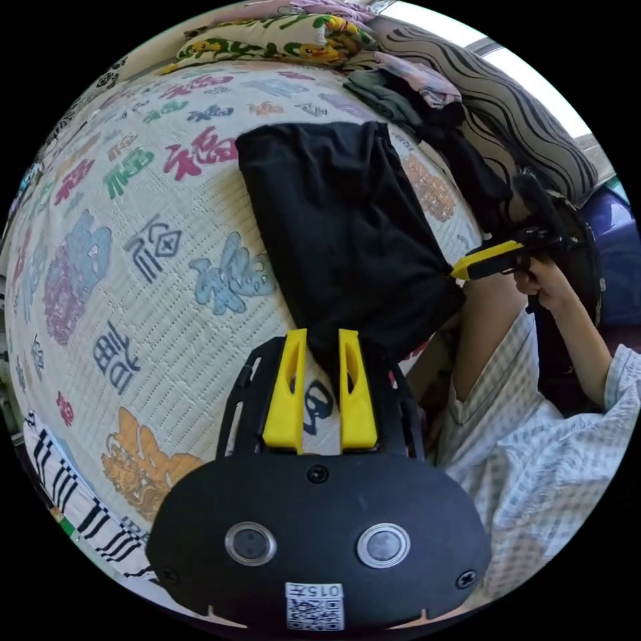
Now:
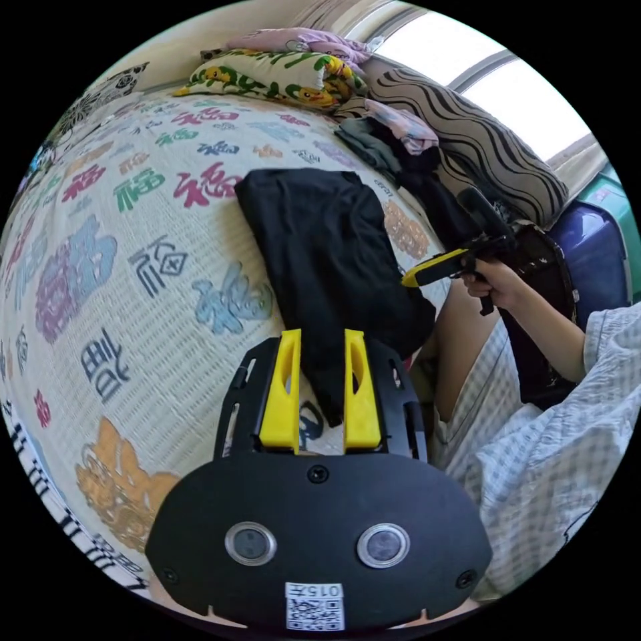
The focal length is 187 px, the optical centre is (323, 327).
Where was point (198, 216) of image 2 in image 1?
[190, 187]
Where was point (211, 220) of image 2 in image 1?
[205, 190]
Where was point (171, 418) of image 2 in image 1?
[183, 403]
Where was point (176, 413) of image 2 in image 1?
[187, 398]
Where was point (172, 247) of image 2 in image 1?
[165, 226]
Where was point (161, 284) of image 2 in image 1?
[158, 268]
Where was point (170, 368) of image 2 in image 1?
[177, 354]
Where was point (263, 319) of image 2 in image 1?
[266, 295]
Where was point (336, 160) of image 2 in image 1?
[347, 112]
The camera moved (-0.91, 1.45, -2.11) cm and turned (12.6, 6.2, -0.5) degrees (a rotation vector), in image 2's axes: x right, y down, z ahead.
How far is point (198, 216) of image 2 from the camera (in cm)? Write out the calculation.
Match in image 1: (190, 187)
Lens distortion: too large to triangulate
Depth by eye: about 18.6 cm
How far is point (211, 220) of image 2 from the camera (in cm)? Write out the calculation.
Match in image 1: (205, 190)
Lens distortion: too large to triangulate
Depth by eye: about 19.3 cm
